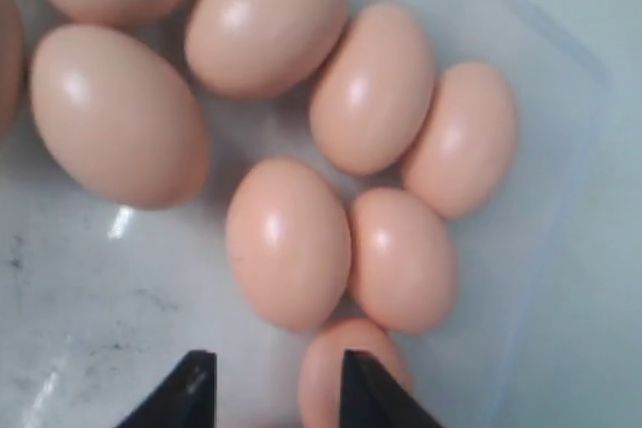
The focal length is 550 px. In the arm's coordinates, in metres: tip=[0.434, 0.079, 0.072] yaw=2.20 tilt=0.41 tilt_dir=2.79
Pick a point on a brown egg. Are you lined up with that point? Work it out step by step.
Brown egg: at (460, 158)
Going straight down, the gripper lands at: (195, 295)
Error right in the picture ≈ 0.087 m
Error up in the picture ≈ 0.053 m
Picture right, in the arm's axes = (cos(yaw), sin(yaw)) = (cos(2.20), sin(2.20)) = (-0.589, 0.808)
Picture up, in the arm's axes = (-sin(yaw), cos(yaw)) = (-0.808, -0.589)
Move = error right * picture right + error up * picture up = 0.087 * (-0.589, 0.808) + 0.053 * (-0.808, -0.589) = (-0.094, 0.039) m
Target = tip + move = (0.434, 0.079) + (-0.094, 0.039) = (0.340, 0.118) m
Length of the move = sqrt((-0.094)^2 + 0.039^2) = 0.102 m
Lined up (within 0.02 m)? 0.102 >= 0.02, so no
